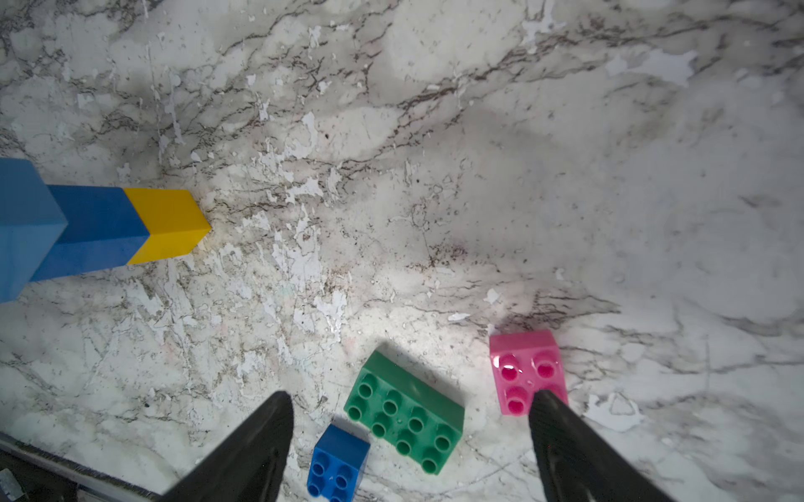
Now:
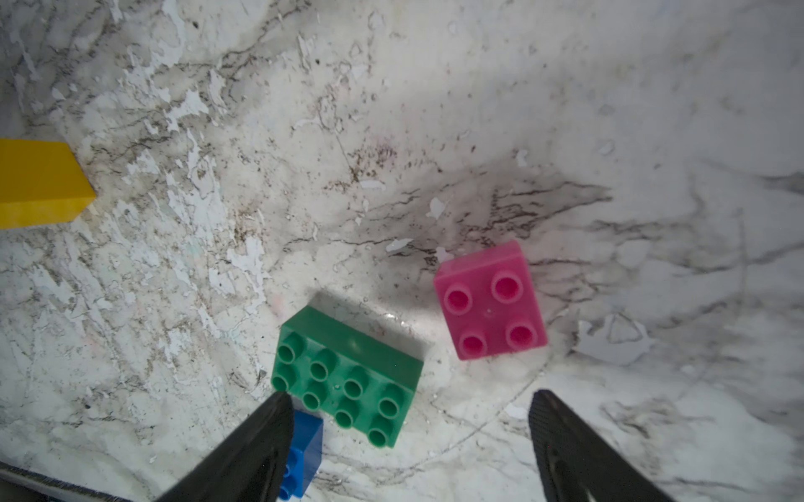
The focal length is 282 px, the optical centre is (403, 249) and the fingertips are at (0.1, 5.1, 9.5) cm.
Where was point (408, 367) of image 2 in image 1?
[455, 412]
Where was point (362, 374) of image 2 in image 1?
[423, 414]
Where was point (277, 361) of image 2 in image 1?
[354, 395]
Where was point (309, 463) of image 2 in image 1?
[357, 480]
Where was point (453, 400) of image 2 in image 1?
[485, 441]
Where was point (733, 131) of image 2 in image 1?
[704, 283]
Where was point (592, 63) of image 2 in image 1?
[614, 223]
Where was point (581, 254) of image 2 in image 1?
[596, 347]
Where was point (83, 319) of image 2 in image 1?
[166, 330]
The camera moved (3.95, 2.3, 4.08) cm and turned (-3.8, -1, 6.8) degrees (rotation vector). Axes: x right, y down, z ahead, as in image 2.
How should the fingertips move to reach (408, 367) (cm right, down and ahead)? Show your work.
In image 1: (455, 412)
Lens distortion: small
With the camera's turn undone = (455, 412) rotated by (3.8, 1, -6.8) degrees = (476, 381)
Shift in x = 476 − 408 = 68 px
Pixels from centre = 476 − 403 = 73 px
Depth = (focal length × move right − pixels from centre × move ahead) ÷ shift = (282 × 3.95 − 73 × 4.08) ÷ 68 = (1113.9 − 297.84) ÷ 68 = 816.06 ÷ 68 = 12.0 cm
Right of the camera ≈ 0.2 cm
Down from the camera ≈ 4.7 cm
Offset = (right, down, depth) − fingertips = (0.2, 4.7, 12.0) − (0.1, 5.1, 9.5) = (0.1, -0.4, 2.5) cm
Would closing now pinch that exact spot? no
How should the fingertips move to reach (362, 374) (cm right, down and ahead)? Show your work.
In image 1: (423, 414)
Lens distortion: small
With the camera's turn undone = (423, 414) rotated by (3.8, 1, -6.8) degrees = (445, 386)
Shift in x = 445 − 362 = 83 px
Pixels from centre = 445 − 403 = 42 px
Depth = (focal length × move right − pixels from centre × move ahead) ÷ shift = (282 × 3.95 − 42 × 4.08) ÷ 83 = (1113.9 − 171.36) ÷ 83 = 942.54 ÷ 83 = 11.4 cm
Right of the camera ≈ -1.6 cm
Down from the camera ≈ 4.7 cm
Offset = (right, down, depth) − fingertips = (-1.6, 4.7, 11.4) − (0.1, 5.1, 9.5) = (-1.7, -0.4, 1.9) cm
Would closing now pinch that exact spot? no
